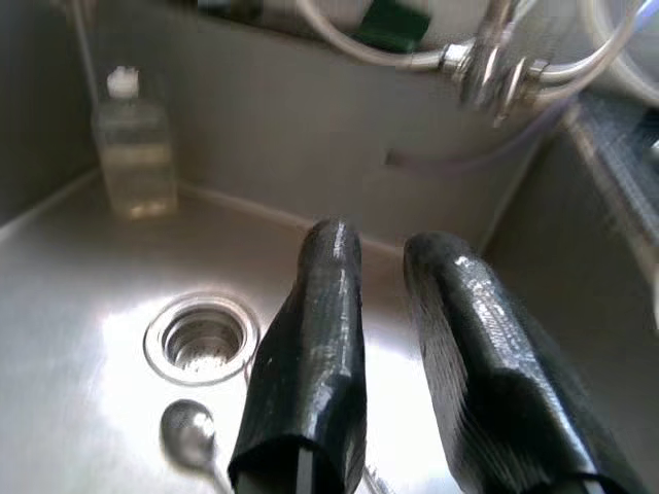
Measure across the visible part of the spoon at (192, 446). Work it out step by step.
Real size ≈ 3.9 cm
Endpoints: (165, 452), (216, 442)
Size in the image = √((216 - 165)² + (452 - 442)²) = 52 px
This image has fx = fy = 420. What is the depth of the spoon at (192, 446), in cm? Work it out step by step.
Distance from the camera = focal length · real size / size in the image = 420 · 3.9 / 52 = 31.5 cm
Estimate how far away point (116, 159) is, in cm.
46.0
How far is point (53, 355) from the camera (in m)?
0.367
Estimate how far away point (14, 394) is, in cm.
33.6
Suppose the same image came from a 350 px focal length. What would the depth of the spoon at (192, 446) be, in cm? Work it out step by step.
Distance from the camera = focal length · real size / size in the image = 350 · 3.9 / 52 = 26.2 cm
